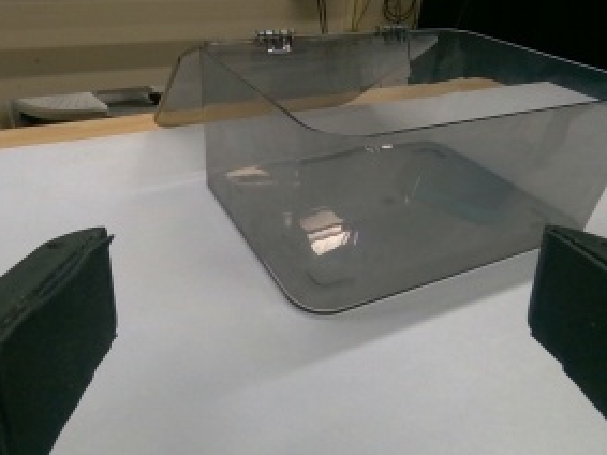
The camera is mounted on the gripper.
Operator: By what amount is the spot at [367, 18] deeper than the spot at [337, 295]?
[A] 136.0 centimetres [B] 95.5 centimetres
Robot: [A] 136.0 centimetres
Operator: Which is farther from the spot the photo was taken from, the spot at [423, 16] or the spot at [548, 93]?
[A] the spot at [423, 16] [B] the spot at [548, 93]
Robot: [A] the spot at [423, 16]
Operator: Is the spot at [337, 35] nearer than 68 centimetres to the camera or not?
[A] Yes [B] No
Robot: [A] Yes
